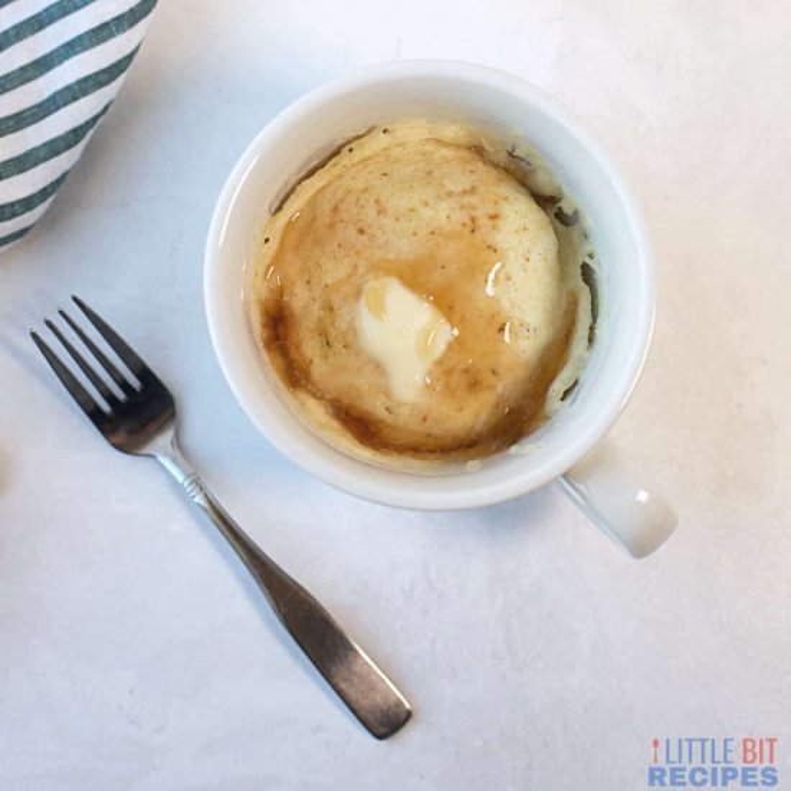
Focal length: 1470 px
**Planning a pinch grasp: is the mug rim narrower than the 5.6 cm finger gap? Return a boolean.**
False

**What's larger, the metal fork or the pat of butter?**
The metal fork.

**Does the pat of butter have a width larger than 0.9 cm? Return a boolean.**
True

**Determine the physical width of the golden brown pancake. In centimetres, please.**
8.2 cm.

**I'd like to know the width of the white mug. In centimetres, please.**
10.7 cm.

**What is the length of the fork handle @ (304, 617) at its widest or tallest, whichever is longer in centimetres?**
9.9 cm.

